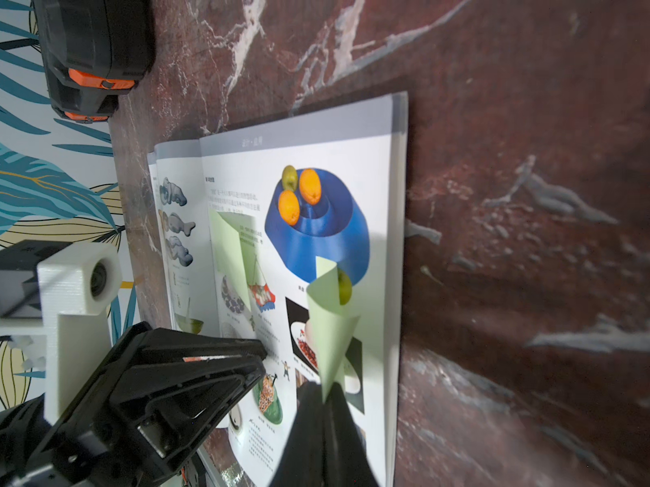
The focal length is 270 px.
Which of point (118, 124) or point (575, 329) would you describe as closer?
point (575, 329)

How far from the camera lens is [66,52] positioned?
9.12 inches

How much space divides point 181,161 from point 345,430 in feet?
0.732

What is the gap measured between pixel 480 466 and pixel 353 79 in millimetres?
141

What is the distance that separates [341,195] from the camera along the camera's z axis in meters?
0.116

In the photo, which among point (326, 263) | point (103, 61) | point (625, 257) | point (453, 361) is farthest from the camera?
point (103, 61)

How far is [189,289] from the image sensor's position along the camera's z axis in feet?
0.846

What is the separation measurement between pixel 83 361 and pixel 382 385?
0.557 feet

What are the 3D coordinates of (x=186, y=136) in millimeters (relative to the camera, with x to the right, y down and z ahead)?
(-126, -90, 245)

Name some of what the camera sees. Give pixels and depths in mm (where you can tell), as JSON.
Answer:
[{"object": "pale green sticky note", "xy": [330, 328]}, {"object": "larger green note", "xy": [230, 253], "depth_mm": 207}]

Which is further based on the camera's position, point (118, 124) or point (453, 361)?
point (118, 124)

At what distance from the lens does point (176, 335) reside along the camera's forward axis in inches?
7.43

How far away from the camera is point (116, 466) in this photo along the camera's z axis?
15.3cm

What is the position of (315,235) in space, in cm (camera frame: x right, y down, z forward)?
(-0.4, -0.4, 13.2)

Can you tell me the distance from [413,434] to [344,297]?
0.059 metres

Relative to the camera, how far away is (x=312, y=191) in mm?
128

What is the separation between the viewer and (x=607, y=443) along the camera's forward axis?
2.82 inches

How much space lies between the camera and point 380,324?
113 mm
